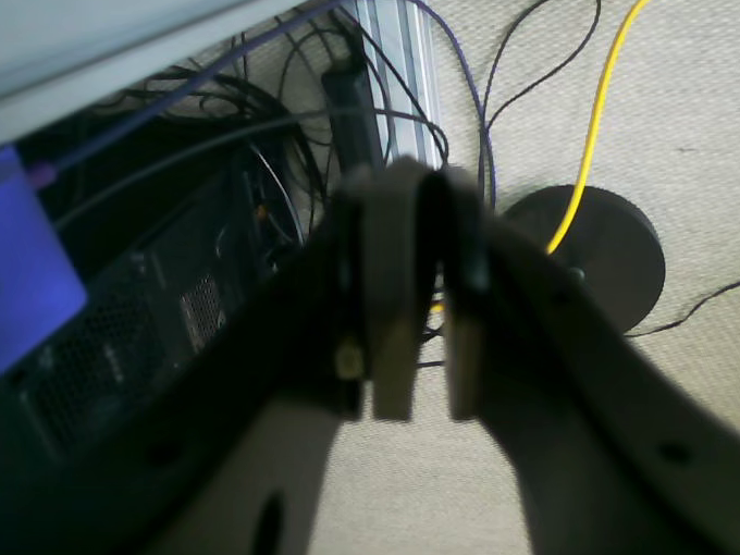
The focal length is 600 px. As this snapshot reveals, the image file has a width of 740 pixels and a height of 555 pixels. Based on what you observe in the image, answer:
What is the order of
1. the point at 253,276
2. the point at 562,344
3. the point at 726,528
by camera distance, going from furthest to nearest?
the point at 253,276 → the point at 562,344 → the point at 726,528

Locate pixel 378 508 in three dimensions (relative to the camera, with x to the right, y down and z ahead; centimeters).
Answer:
(1.8, 40.4, 107.6)

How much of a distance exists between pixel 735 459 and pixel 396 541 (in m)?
1.158

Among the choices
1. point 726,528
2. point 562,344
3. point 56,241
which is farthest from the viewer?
point 56,241

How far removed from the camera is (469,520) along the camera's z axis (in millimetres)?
1036

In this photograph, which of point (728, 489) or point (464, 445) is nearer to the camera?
point (728, 489)

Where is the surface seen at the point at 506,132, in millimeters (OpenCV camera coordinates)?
(149, -159, 631)

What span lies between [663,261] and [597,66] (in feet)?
0.771

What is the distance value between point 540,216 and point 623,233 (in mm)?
93

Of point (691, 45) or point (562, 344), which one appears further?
point (691, 45)

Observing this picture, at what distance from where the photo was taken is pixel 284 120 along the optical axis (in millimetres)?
665

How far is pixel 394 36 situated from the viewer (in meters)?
0.580

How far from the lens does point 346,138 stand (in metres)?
0.647

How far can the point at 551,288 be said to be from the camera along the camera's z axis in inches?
3.24

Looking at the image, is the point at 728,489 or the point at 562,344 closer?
the point at 728,489

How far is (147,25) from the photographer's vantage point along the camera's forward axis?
21.7 cm

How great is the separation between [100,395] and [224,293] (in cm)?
17.8

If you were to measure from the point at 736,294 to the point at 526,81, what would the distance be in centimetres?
35.6

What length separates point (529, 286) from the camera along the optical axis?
0.271ft

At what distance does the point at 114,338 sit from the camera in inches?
18.94

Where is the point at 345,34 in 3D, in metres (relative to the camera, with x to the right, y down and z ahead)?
(-0.024, -0.248, 0.599)

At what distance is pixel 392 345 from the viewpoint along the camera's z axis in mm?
98

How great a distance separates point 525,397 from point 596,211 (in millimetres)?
609
